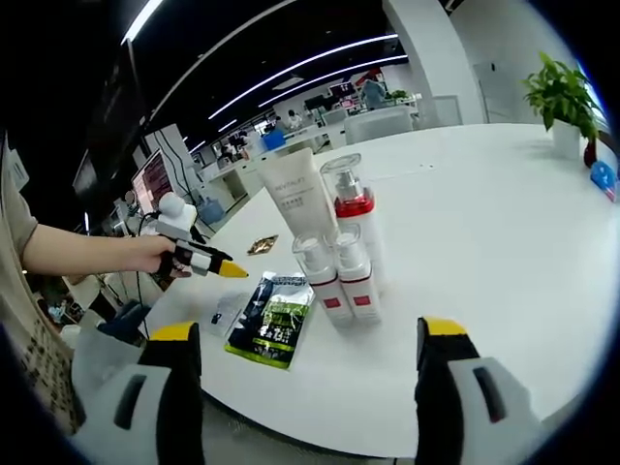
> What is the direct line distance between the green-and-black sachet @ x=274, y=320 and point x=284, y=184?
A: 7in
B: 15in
A
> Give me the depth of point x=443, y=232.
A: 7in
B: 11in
B
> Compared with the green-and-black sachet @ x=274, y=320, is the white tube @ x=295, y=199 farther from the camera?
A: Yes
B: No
B
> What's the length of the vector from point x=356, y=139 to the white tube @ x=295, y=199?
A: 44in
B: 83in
A
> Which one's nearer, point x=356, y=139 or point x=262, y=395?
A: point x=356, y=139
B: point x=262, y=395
B
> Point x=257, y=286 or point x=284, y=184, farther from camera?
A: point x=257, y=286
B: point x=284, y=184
A
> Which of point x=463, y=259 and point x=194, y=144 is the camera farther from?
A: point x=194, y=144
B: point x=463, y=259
A
